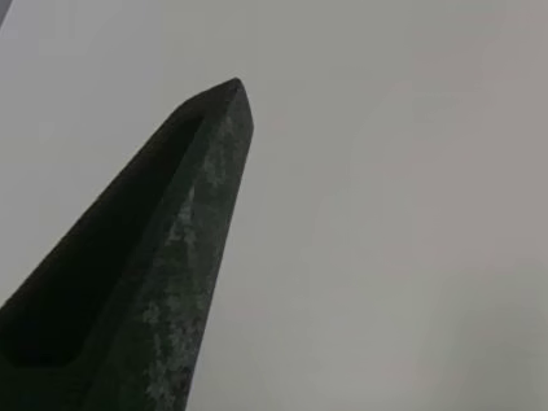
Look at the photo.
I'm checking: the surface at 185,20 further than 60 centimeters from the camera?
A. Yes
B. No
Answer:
B
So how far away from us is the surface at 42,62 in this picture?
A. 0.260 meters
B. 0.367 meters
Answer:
B
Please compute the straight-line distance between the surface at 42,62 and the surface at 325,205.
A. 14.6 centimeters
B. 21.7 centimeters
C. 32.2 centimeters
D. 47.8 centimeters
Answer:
A
